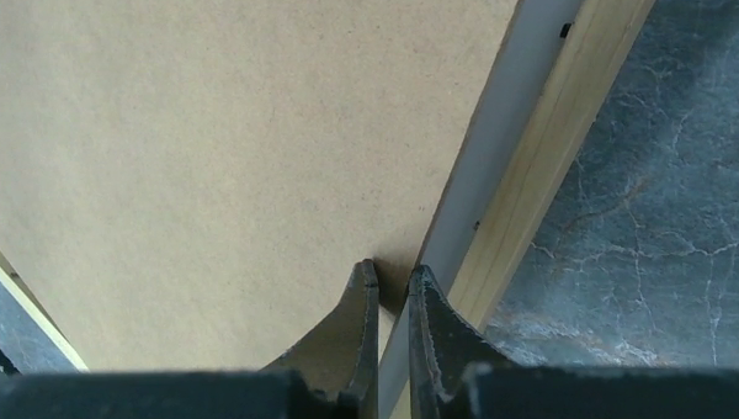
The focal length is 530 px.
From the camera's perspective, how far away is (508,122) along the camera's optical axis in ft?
0.50

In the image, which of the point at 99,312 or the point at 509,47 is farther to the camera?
the point at 99,312

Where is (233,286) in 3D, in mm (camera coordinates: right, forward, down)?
(-57, 229, 33)

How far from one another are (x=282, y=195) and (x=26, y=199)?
10.70 inches

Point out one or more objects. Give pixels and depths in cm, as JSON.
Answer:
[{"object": "narrow white strip", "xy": [525, 88], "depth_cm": 14.8}]

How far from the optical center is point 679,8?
0.14 meters

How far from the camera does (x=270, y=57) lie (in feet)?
0.60

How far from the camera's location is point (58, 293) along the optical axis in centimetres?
37.4

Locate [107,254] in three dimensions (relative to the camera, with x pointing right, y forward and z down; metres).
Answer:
(-0.147, 0.309, 0.026)

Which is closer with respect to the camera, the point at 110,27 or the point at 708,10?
the point at 708,10

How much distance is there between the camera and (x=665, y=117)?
0.15 m

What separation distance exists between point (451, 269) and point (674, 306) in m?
0.07

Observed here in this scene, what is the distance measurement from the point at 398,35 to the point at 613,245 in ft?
0.31

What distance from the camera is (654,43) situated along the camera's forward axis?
0.15 m

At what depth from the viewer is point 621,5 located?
0.473 ft

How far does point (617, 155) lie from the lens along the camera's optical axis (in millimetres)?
159

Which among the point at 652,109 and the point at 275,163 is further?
the point at 275,163

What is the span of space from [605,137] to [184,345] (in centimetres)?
22.0
